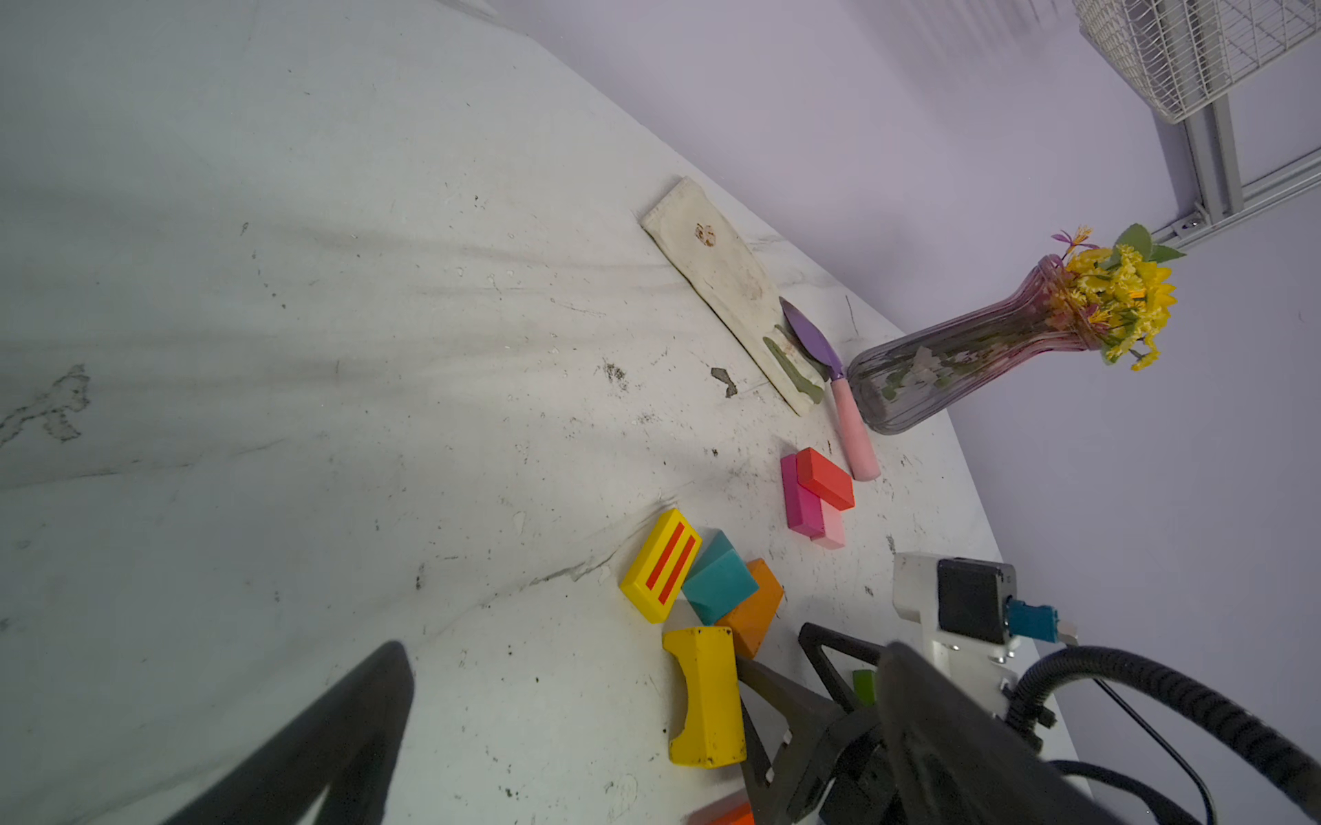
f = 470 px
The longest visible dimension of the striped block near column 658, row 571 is 6 centimeters.
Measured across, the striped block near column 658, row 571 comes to 3 centimeters.
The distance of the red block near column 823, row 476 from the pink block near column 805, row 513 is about 4 centimeters.
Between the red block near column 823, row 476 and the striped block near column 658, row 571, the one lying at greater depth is the red block.
